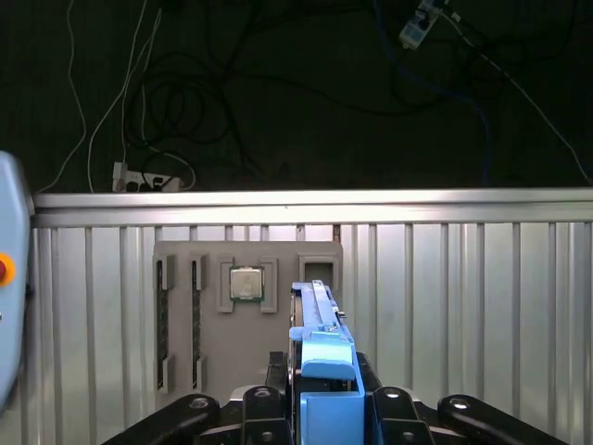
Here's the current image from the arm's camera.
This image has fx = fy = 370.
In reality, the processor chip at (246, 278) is 3 centimeters wide.
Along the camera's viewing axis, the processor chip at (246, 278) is 39 centimeters out.
